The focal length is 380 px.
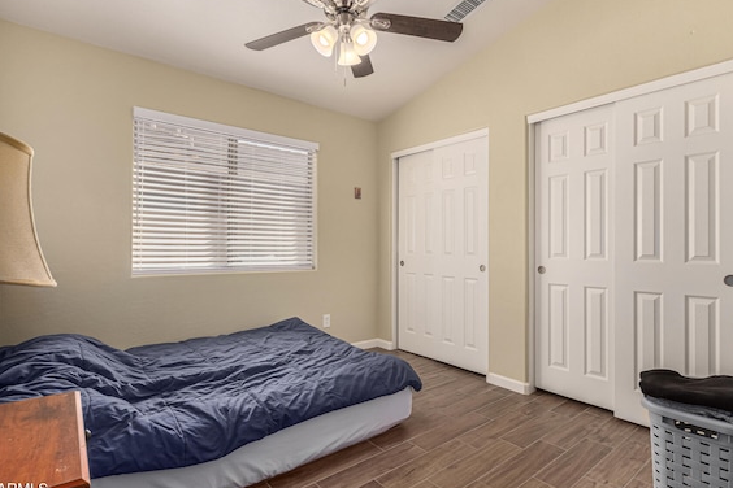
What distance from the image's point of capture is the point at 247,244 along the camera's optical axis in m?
3.55

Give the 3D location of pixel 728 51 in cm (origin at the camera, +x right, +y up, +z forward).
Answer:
(201, 107, 208)

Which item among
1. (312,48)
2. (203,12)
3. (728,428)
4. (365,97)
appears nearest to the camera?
(728,428)

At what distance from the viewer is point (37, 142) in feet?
8.46

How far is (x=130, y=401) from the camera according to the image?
199 centimetres

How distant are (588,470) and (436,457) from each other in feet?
2.58

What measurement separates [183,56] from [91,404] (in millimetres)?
2542

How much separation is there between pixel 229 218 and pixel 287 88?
52.2 inches

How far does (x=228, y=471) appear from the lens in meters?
1.80

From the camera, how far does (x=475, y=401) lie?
288cm

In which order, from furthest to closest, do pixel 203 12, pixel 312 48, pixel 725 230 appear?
1. pixel 312 48
2. pixel 203 12
3. pixel 725 230

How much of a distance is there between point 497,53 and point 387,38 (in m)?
0.94

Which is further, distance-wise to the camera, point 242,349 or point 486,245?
point 486,245

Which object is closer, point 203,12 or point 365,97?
point 203,12

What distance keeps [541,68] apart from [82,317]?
3.84 meters

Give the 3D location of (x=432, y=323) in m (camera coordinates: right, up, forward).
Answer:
(0.66, -0.80, 3.85)

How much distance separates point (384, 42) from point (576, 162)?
1754 millimetres

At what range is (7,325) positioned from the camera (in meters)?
2.52

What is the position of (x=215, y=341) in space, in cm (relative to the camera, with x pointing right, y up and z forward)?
(-118, -76, 302)

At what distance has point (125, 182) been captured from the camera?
290cm

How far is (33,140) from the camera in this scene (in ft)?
8.41

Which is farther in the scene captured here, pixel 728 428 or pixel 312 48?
pixel 312 48

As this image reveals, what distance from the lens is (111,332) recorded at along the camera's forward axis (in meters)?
2.84
